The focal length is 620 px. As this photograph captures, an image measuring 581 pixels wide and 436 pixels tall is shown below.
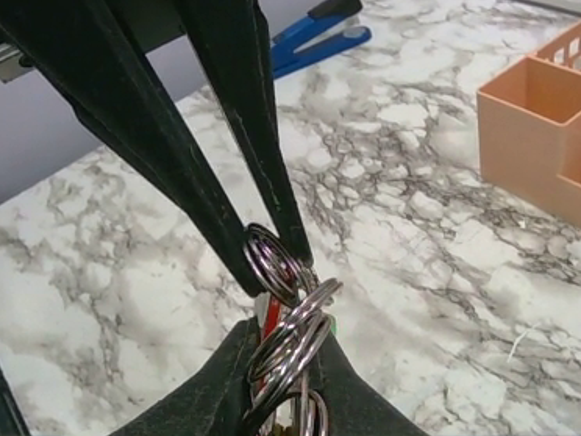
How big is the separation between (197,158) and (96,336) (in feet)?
1.38

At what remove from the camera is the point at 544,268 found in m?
0.45

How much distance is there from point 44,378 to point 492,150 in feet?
1.35

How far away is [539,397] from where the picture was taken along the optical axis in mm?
379

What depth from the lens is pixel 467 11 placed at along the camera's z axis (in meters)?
0.78

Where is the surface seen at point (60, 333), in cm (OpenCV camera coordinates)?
(-19.9, 10.0, 53.0)

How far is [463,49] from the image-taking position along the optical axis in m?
0.71

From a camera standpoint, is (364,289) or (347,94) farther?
(347,94)

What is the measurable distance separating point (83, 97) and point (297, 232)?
0.185 ft

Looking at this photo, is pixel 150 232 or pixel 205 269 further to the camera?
pixel 150 232

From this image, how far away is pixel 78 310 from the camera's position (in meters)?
0.55

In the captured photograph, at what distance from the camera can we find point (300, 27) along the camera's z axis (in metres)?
0.74

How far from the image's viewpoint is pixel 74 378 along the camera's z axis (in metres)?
0.49

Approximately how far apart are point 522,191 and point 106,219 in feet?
1.32

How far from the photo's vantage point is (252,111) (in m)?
0.14

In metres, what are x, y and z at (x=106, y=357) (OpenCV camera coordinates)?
(-0.149, 0.113, 0.497)

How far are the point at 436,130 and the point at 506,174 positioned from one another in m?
0.12

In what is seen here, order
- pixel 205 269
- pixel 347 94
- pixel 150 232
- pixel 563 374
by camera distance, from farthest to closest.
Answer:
pixel 347 94
pixel 150 232
pixel 205 269
pixel 563 374

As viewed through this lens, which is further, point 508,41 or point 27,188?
point 27,188

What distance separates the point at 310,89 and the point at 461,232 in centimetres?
30.1

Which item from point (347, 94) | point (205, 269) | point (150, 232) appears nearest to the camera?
point (205, 269)

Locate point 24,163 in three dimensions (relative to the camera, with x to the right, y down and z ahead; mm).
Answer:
(-319, -65, 750)

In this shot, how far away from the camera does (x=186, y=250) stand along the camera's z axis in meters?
0.57
